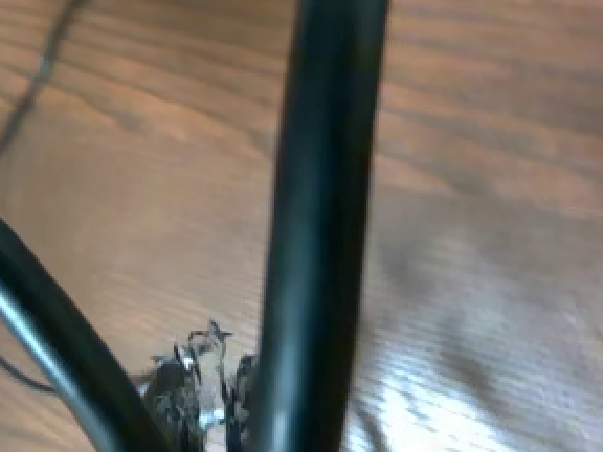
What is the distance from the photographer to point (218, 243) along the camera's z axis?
329 mm

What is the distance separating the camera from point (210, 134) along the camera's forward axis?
0.330 meters

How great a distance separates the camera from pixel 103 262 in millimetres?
360

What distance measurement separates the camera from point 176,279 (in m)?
0.340

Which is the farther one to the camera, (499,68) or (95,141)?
(95,141)

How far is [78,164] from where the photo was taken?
36.7 cm

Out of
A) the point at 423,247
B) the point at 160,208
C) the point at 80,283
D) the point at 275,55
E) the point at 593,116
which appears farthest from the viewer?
the point at 80,283

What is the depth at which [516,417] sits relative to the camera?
27.6 cm

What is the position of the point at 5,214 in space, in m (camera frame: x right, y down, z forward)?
(-0.180, -0.007, 0.393)

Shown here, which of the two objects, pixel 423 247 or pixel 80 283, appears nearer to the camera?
pixel 423 247

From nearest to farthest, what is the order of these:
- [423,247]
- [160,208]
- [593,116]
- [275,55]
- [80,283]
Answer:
[593,116], [423,247], [275,55], [160,208], [80,283]

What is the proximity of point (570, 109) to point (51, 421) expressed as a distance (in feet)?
1.016

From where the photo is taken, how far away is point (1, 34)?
15.44 inches

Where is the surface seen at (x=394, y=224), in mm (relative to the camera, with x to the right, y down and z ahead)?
(37, -1, 293)

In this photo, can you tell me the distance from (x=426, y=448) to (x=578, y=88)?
152mm

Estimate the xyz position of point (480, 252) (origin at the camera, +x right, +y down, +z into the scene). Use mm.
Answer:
(68, 10, 279)

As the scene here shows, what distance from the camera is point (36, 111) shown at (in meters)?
0.380

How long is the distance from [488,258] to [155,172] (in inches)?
6.52

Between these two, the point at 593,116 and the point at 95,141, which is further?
the point at 95,141

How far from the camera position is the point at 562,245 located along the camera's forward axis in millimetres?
267

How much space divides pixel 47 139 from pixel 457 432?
0.262 m

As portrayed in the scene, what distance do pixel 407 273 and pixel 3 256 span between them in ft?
0.775

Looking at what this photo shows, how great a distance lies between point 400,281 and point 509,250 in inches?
1.75
